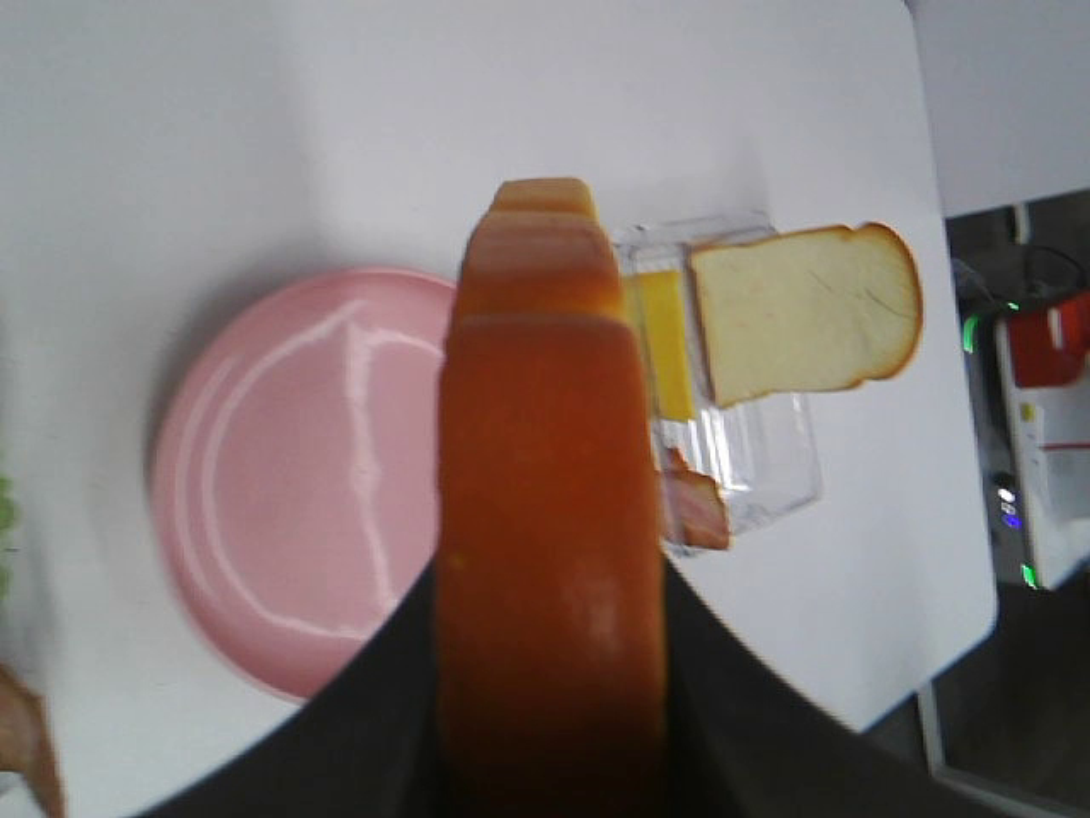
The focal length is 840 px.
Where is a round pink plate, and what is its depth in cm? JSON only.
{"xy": [290, 495], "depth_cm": 39.6}
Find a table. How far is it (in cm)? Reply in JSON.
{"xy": [256, 135], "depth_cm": 40.4}
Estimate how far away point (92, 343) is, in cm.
35.7
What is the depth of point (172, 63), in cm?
38.4
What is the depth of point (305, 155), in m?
0.417
